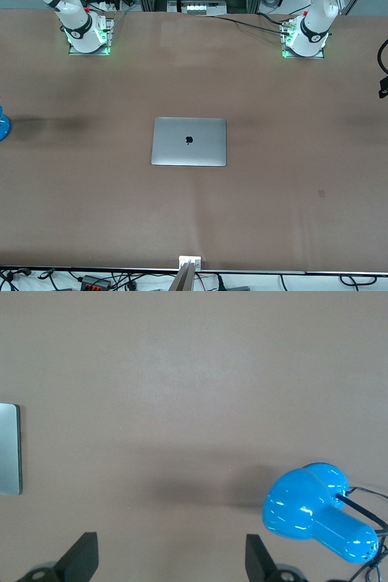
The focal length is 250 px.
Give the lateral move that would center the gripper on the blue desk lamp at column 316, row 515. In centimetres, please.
right: 18.1
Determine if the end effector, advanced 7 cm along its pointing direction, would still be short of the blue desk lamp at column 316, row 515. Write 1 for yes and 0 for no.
1
